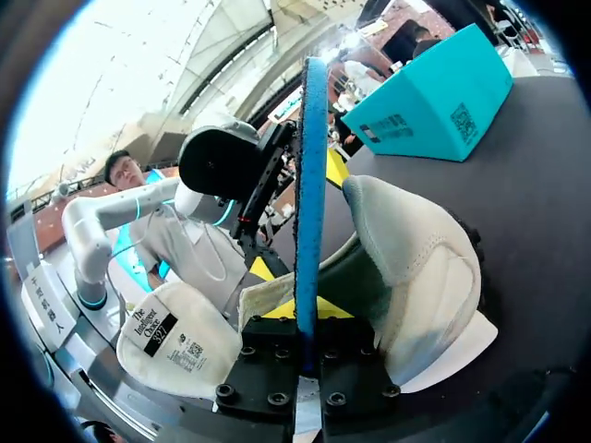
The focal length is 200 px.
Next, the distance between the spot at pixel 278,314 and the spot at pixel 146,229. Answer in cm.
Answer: Around 92.0 centimeters, point to point.
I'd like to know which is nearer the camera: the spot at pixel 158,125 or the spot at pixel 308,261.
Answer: The spot at pixel 308,261, it seems.
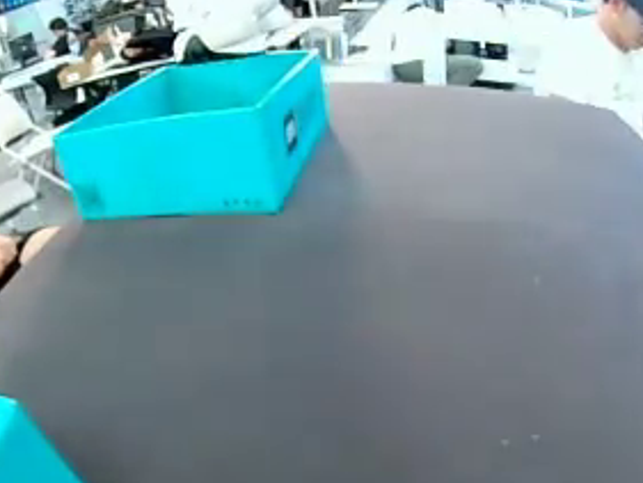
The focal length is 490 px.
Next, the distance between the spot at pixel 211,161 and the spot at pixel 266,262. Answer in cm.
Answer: Around 15.1 centimeters, point to point.
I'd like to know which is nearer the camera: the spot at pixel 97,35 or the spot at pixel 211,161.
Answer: The spot at pixel 211,161, it seems.
